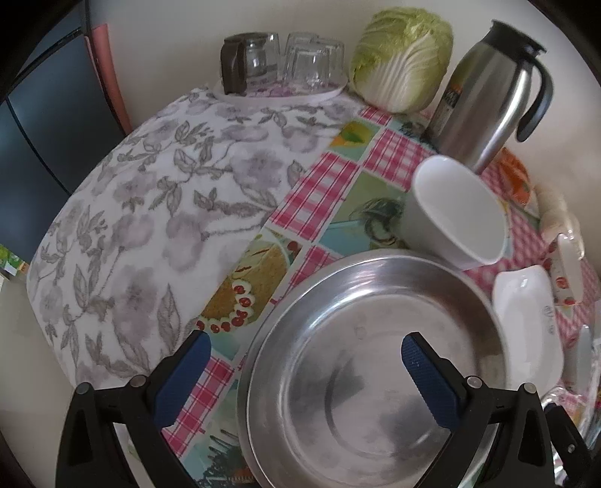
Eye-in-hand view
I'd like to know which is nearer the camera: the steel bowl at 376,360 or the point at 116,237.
The steel bowl at 376,360 is nearer the lens.

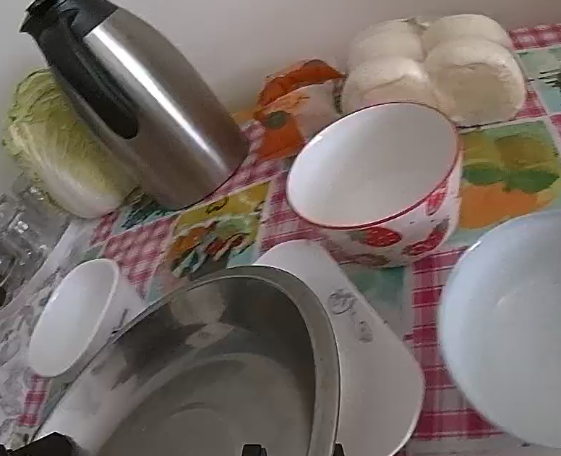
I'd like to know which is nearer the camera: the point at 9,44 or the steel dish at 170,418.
The steel dish at 170,418 is nearer the lens.

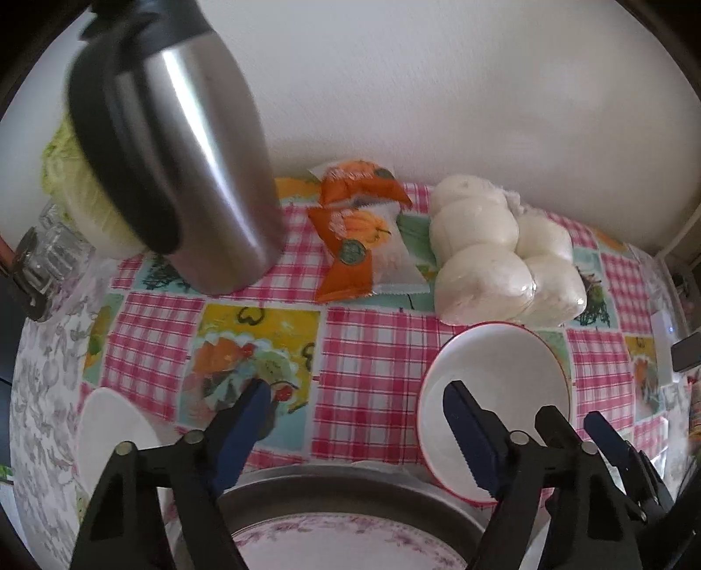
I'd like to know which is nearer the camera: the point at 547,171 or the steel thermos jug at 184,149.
The steel thermos jug at 184,149 is nearer the lens.

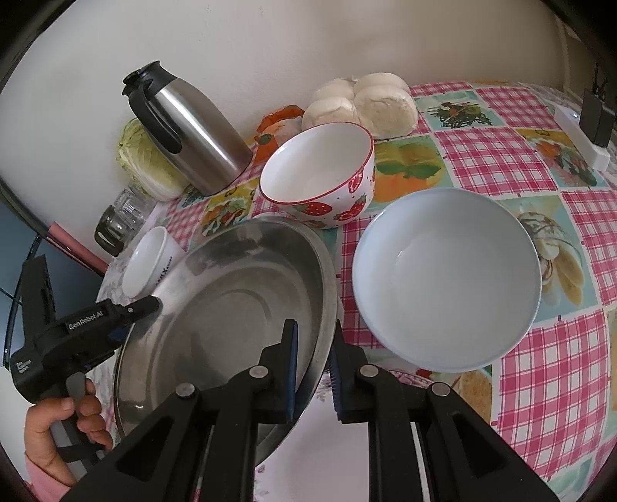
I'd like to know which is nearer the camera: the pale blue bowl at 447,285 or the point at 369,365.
The point at 369,365 is nearer the lens.

